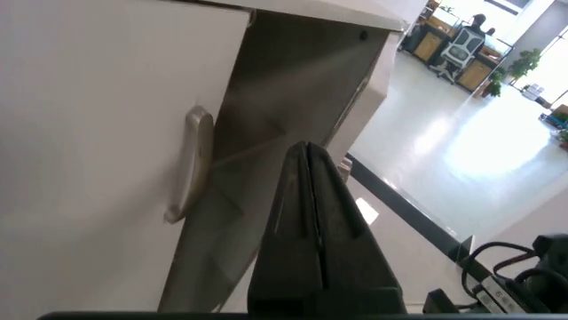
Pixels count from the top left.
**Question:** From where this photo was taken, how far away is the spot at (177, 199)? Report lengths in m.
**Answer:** approx. 0.205 meters

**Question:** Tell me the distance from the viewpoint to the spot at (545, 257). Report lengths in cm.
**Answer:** approx. 26.4 centimeters

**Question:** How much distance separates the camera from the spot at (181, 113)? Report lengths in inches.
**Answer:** approx. 6.0 inches

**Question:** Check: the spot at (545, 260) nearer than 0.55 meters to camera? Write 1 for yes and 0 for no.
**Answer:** 1

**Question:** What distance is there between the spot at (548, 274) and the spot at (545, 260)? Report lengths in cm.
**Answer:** approx. 1.3 centimeters

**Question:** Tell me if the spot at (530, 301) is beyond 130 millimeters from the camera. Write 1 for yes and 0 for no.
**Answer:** 1

